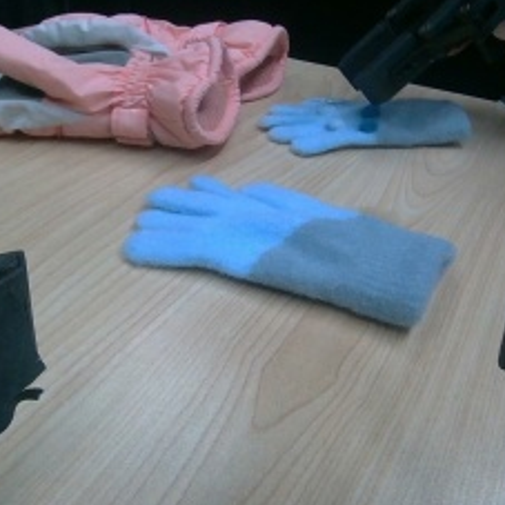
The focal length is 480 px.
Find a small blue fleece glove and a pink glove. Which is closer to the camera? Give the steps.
Small blue fleece glove: pixel (256, 232), depth ≈ 20.4 cm
Pink glove: pixel (252, 38), depth ≈ 34.8 cm
Compare the depths: 20.4 < 34.8
Answer: small blue fleece glove
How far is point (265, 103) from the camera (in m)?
0.365
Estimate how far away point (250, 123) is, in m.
0.333
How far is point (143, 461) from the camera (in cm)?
13.4
